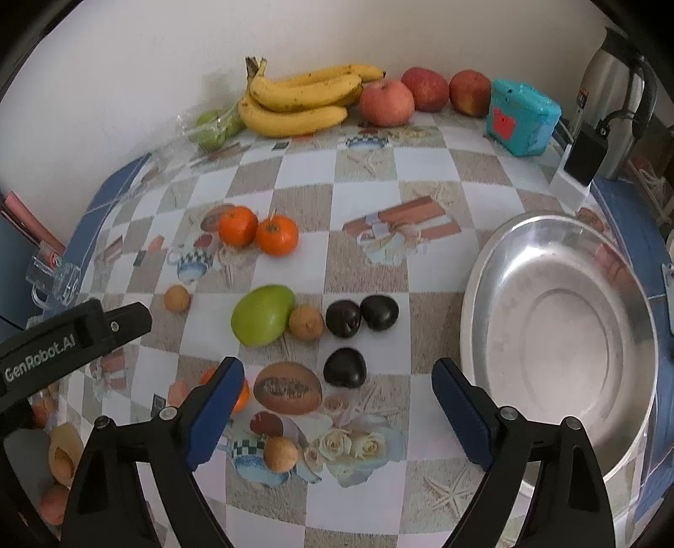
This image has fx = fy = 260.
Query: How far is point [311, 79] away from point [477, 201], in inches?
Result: 11.2 in
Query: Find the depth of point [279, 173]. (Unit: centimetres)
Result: 27.6 cm
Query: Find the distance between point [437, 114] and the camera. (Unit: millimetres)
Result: 297 mm
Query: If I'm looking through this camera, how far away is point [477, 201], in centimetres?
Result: 21.5 cm
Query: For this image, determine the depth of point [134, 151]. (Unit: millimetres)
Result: 439 mm
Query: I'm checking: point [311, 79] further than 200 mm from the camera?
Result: yes
